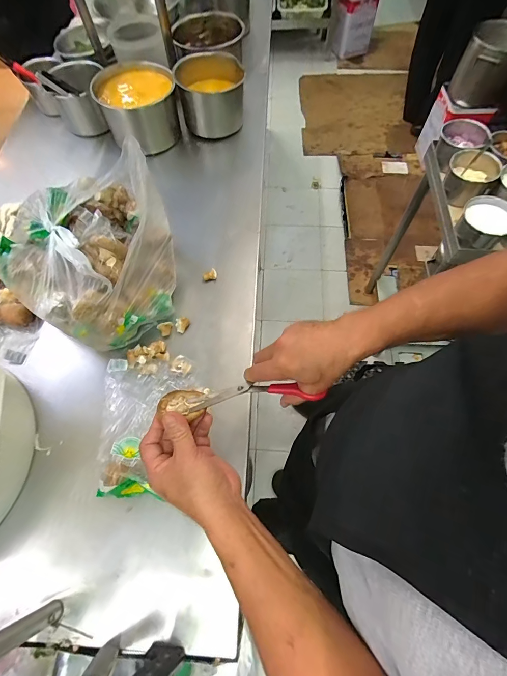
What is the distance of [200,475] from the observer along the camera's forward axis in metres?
0.349

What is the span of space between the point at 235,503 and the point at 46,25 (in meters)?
1.527

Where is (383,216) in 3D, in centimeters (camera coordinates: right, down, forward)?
(73.6, -69.3, 185.3)

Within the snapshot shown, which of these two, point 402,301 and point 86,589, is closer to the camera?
point 402,301

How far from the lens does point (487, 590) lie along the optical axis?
16.6 centimetres

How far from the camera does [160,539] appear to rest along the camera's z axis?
0.485m

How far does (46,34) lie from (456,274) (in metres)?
1.485

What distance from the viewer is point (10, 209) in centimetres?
72.7

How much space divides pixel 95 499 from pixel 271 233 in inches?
59.91

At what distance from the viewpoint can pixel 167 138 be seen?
2.791 ft

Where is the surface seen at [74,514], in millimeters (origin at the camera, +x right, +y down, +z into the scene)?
(-279, 276, 509)

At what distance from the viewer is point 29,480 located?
1.730 ft

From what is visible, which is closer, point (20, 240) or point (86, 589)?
point (86, 589)

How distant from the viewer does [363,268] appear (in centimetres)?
172.2

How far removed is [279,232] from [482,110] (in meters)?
1.206

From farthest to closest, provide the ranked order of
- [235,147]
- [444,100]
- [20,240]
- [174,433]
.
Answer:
[444,100] > [235,147] > [20,240] > [174,433]

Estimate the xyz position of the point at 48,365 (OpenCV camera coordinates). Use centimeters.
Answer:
(-38.6, 5.2, 61.4)

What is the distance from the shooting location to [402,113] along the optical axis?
225.0cm

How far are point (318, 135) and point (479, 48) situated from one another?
870 mm

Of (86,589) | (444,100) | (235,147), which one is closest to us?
(86,589)

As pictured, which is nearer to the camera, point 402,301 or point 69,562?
point 402,301

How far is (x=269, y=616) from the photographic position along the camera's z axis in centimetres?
29.9

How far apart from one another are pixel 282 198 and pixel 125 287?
5.033 ft
